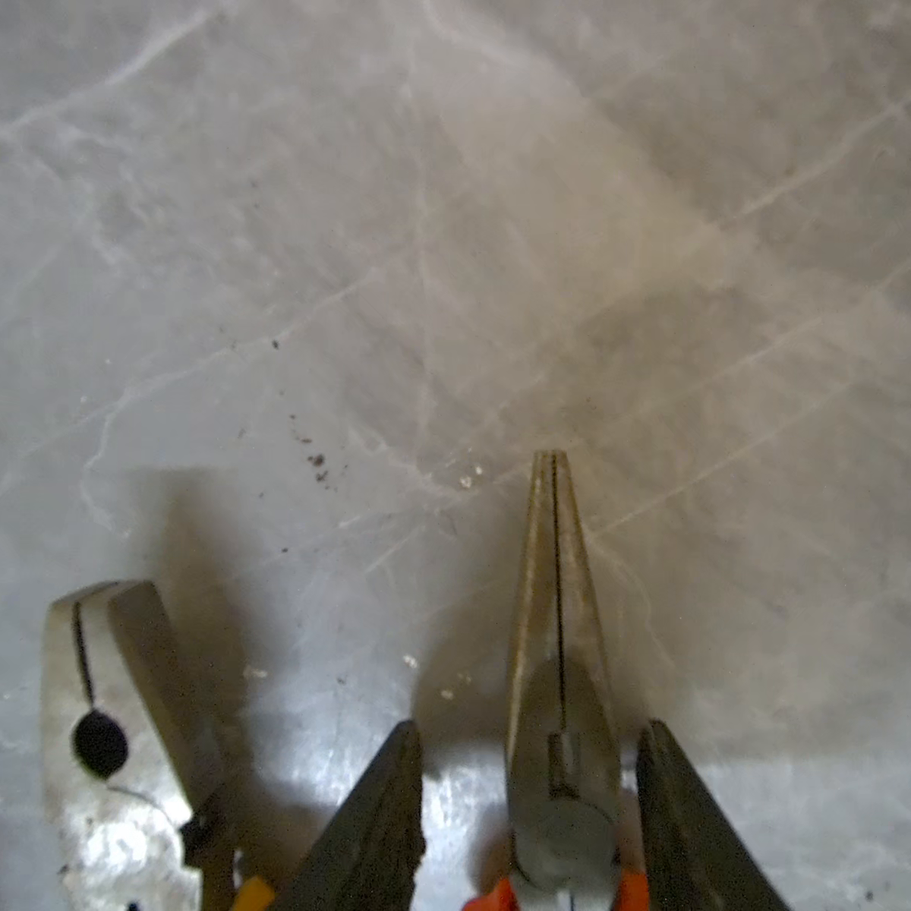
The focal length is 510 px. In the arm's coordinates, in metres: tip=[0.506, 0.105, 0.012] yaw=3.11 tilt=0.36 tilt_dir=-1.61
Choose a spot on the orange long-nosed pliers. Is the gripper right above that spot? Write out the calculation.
Orange long-nosed pliers: at (555, 631)
Where the gripper would land: (524, 750)
Offset right in the image ≈ 0.004 m
Offset up in the image ≈ 0.027 m
Image right, in the arm's axes = (cos(yaw), sin(yaw)) = (cos(3.11), sin(3.11)) = (-1.000, 0.032)
Image up, in the arm's axes = (-sin(yaw), cos(yaw)) = (-0.032, -1.000)
Move = offset right × image right + offset up × image up = 0.004 × (-1.000, 0.032) + 0.027 × (-0.032, -1.000) = (-0.005, -0.027) m
New position = tip + move = (0.506, 0.105) + (-0.005, -0.027) = (0.501, 0.078) m
Distance to move = √((-0.005)² + (-0.027)²) = 0.027 m
Lined up (within 0.02 m)? 0.027 ≥ 0.02, so no
